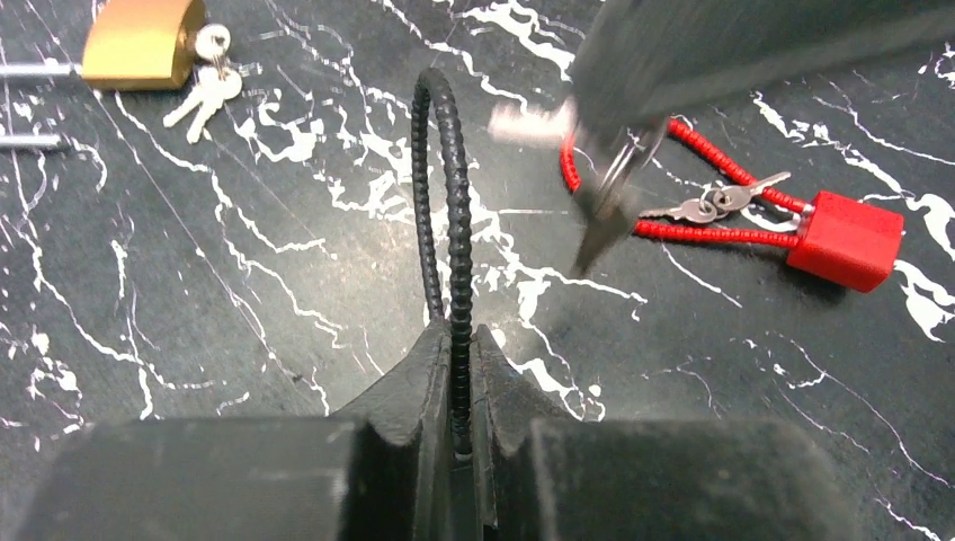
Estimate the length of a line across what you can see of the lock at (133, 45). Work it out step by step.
True size: about 4.9 cm
Edge pixels: (86, 45), (193, 45)
Size in the image = 193 - 86 = 107 px
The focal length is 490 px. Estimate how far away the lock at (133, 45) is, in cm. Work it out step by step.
Distance from the camera = focal length * true size / size in the image = 490 * 4.9 / 107 = 22.4 cm
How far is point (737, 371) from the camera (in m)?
0.19
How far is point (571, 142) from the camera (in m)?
0.22
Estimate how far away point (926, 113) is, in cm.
23.5
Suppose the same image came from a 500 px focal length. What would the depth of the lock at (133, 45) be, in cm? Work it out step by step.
Distance from the camera = focal length * true size / size in the image = 500 * 4.9 / 107 = 22.9 cm
